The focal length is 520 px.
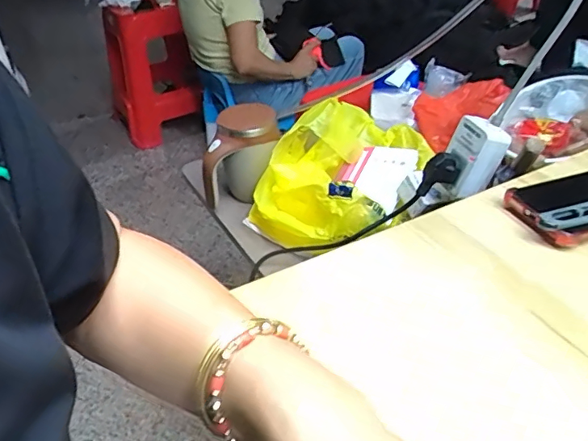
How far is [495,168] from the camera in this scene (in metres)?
0.588

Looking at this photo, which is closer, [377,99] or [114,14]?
[377,99]

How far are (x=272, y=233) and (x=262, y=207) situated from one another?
0.037 meters

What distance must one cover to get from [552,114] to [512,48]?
2.157m

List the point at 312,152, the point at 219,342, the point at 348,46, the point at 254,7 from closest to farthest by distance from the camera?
the point at 219,342 → the point at 312,152 → the point at 254,7 → the point at 348,46

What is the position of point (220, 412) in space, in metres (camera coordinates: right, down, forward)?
(-0.033, 0.086, 0.234)

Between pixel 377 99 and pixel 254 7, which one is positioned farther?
pixel 254 7

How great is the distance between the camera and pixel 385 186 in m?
0.773

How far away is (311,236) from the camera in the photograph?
0.660 metres

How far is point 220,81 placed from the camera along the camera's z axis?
63.55 inches

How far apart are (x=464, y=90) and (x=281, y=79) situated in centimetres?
79.5

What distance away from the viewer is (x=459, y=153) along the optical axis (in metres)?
0.600

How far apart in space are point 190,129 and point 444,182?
5.368 ft

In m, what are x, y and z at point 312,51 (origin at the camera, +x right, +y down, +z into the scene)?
(0.057, -0.527, 1.632)

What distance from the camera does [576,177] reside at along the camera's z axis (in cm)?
49.8

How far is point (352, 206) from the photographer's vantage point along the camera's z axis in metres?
0.623

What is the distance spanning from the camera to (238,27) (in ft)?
4.781

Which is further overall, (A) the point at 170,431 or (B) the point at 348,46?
(B) the point at 348,46

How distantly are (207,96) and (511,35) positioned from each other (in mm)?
1598

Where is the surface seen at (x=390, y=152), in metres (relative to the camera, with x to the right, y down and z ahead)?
(0.136, -0.096, 0.740)

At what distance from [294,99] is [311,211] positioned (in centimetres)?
104.5

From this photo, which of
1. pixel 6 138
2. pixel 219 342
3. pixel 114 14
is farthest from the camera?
pixel 114 14

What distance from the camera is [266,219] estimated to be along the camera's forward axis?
708 millimetres
